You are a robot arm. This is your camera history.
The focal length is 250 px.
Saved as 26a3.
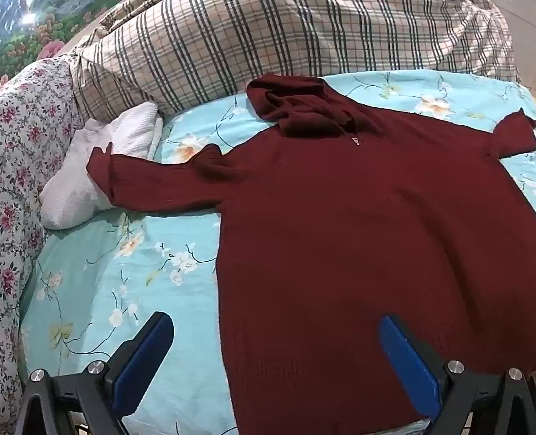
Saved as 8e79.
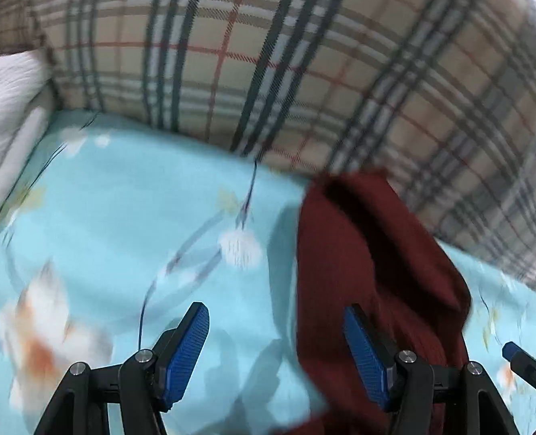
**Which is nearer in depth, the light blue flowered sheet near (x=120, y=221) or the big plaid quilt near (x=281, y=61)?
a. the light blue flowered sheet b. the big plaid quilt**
b

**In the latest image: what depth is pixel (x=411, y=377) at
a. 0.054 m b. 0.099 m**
a

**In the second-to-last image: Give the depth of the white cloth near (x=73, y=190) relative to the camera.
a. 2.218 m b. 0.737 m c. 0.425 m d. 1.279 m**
c

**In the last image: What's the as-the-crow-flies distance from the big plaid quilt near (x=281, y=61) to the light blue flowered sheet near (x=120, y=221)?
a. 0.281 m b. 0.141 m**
b

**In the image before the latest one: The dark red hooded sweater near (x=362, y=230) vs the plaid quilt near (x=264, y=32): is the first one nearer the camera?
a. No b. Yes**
b

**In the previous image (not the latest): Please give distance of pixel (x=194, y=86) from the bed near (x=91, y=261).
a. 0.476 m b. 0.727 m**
a

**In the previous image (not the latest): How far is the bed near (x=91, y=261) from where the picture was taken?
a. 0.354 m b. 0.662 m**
a

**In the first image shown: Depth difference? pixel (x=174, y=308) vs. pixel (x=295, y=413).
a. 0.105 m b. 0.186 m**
a

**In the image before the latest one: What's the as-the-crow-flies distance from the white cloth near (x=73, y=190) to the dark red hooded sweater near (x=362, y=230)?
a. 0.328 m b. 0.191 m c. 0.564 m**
c

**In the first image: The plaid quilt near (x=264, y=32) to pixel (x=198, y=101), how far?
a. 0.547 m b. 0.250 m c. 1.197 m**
b

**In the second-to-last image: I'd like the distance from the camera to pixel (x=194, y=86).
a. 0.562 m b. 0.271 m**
a

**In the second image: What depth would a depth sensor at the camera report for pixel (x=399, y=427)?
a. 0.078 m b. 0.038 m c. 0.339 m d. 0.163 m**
b

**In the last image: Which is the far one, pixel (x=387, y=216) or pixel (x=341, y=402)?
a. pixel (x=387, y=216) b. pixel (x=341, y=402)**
a

